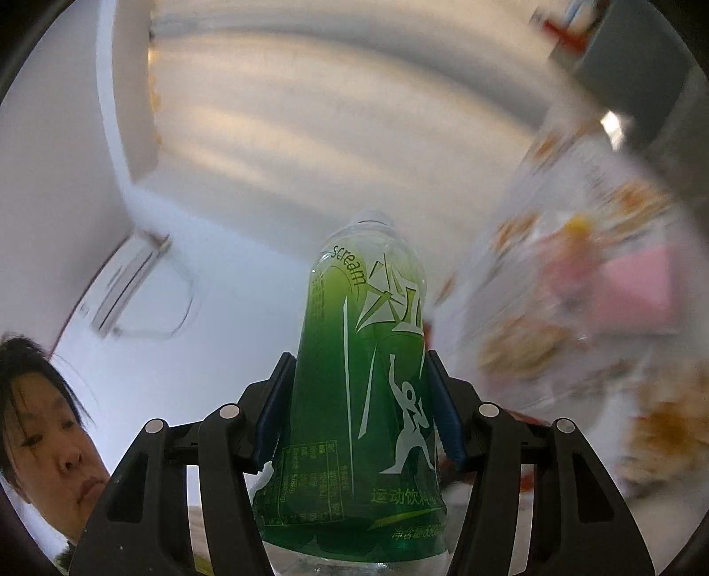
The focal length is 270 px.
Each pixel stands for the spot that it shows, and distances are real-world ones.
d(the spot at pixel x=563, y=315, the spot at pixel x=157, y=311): 1846 millimetres.
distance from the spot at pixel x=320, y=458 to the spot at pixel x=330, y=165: 1362 millimetres.
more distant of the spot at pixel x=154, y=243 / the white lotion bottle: White lotion bottle not found.
